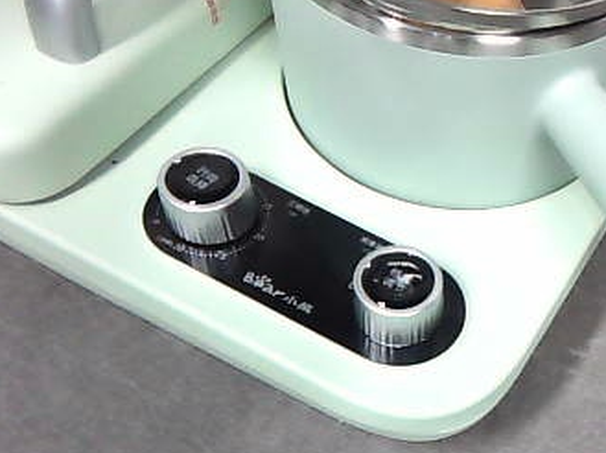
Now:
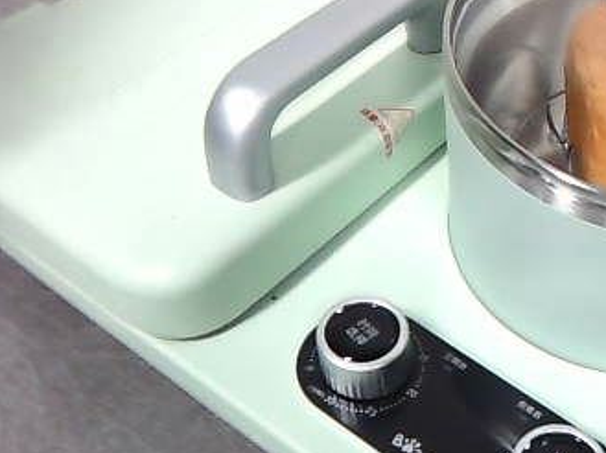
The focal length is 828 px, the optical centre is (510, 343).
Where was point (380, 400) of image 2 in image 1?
[228, 244]
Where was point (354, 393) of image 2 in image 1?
[202, 238]
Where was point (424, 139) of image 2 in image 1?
[250, 8]
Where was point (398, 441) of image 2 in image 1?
[249, 278]
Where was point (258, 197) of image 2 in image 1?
[87, 60]
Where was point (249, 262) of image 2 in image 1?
[84, 122]
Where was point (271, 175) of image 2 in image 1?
[97, 40]
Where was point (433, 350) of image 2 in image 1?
[276, 199]
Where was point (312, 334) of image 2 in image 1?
[155, 189]
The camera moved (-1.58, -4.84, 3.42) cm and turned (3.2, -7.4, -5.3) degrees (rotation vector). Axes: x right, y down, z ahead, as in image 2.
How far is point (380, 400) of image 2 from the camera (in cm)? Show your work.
In image 1: (228, 244)
Lens distortion: small
With the camera's turn undone = (228, 244) rotated by (-3.2, 7.4, 5.3) degrees = (352, 273)
Parallax in y = 273 − 400 = -127 px
Pixels from centre = 273 − 343 = -70 px
Depth = (focal length × move down − pixels from centre × move ahead) / parallax = (828 × (-4.84) − (-70) × 3.42) / (-127) = (-4007.52 − (-239.4)) / (-127) = -3768.12 / (-127) = 29.7 cm
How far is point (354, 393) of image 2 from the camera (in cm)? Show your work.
In image 1: (202, 238)
Lens distortion: small
With the camera's turn undone = (202, 238) rotated by (-3.2, 7.4, 5.3) degrees = (328, 266)
Parallax in y = 266 − 393 = -127 px
Pixels from centre = 266 − 343 = -77 px
Depth = (focal length × move down − pixels from centre × move ahead) / parallax = (828 × (-4.84) − (-77) × 3.42) / (-127) = (-4007.52 − (-263.34)) / (-127) = -3744.18 / (-127) = 29.5 cm
